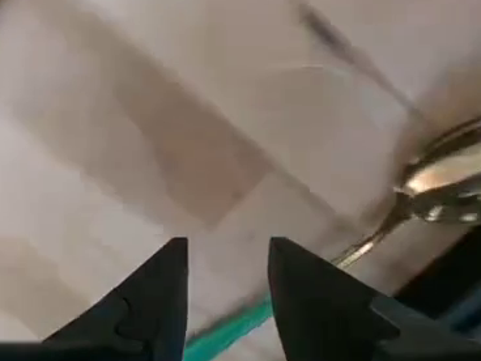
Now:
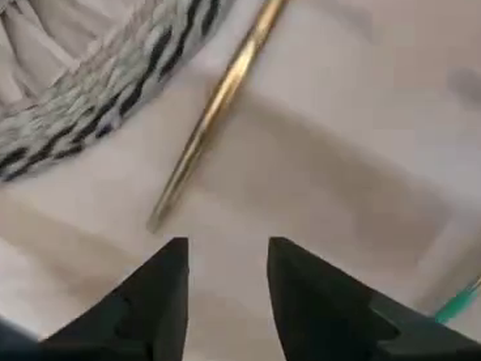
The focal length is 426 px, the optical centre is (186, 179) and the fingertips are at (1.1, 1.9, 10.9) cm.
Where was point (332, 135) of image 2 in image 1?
[142, 50]
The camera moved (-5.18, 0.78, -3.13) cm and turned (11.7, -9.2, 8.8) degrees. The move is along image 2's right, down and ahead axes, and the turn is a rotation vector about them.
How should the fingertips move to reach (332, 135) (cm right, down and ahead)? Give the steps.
Same point in image 1: (142, 50)
Lens distortion: small
Without the rotation = (142, 50) rotated by (-11.7, 9.2, -8.8) degrees = (199, 144)
Shift in x = 199 - 332 = -133 px
Pixels from centre = 199 - 186 = 13 px
Depth = (focal length · move right - pixels from centre · move ahead) / shift = (426 · (-5.18) - 13 · (-3.13)) / (-133) = (-2206.68 - (-40.69)) / (-133) = -2165.99 / (-133) = 16.3 cm
Right of the camera = (x - centre x) · depth / focal length = (332 - 186) · 16.3 / 426 = 5.6 cm
Down from the camera = (y - centre y) · depth / focal length = (135 - 179) · 16.3 / 426 = -1.7 cm
From the fingertips = (right, down, depth) - fingertips = (5.6, -1.7, 16.3) - (1.1, 1.9, 10.9) = (4.5, -3.6, 5.4) cm
If I closed now, would that point be between the fingertips? no
